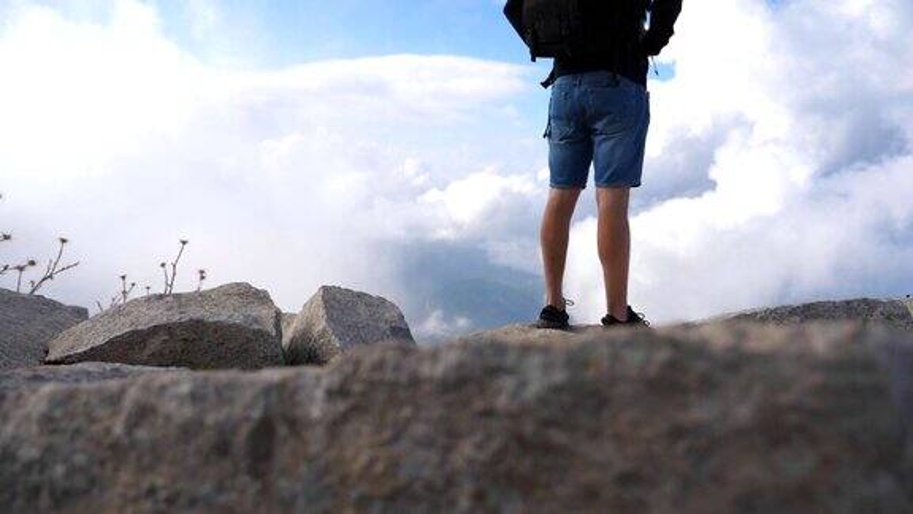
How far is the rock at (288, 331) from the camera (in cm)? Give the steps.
Edge pixels: (286, 312), (286, 345)
True span: about 23.3 cm
Apparent span = 345 - 312 = 33 px
Focal length: about 900 px
Distance from the camera = focal length * true span / apparent span = 900 * 23.3 / 33 = 635.5 cm
